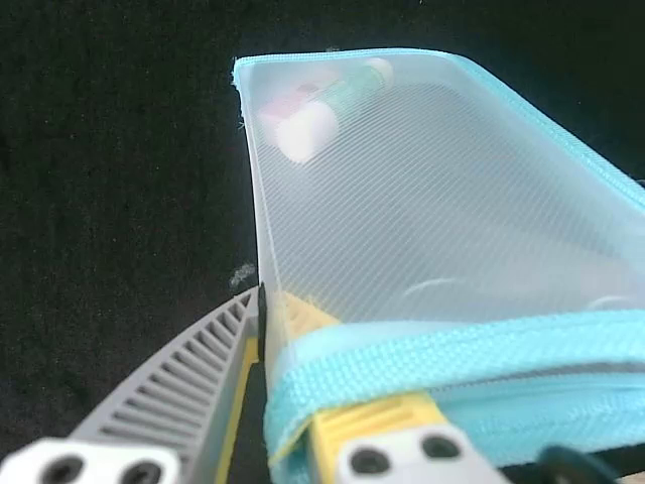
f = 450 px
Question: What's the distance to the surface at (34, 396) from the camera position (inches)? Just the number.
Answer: 10.7

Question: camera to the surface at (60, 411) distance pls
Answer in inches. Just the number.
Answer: 10.6

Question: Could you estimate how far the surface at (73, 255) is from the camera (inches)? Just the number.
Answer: 11.4

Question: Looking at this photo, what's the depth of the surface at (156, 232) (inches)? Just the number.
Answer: 11.4

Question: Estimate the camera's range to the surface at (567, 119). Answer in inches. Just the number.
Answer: 11.3

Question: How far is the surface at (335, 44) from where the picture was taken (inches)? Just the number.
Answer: 11.7

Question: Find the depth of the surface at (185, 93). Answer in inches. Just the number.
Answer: 11.7

